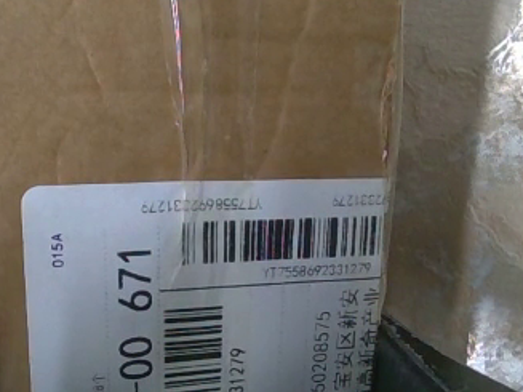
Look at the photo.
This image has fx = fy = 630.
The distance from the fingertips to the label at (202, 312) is 0.042 m.
